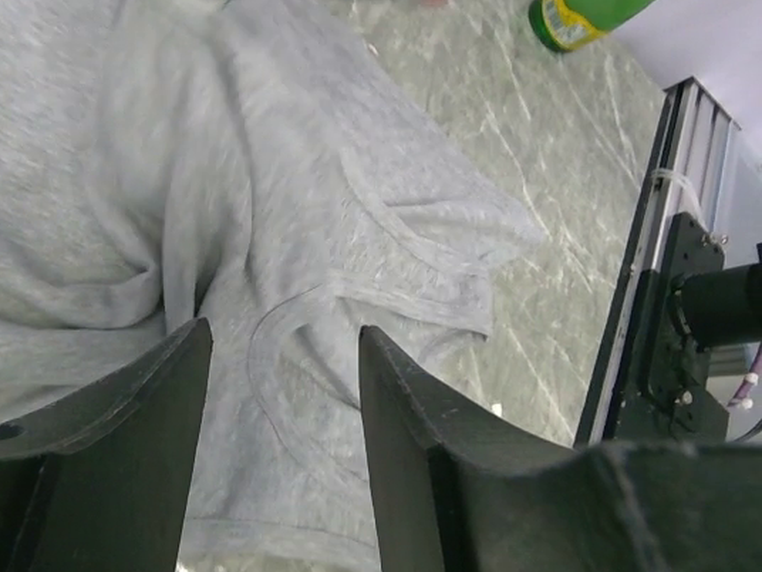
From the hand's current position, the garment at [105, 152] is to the left.
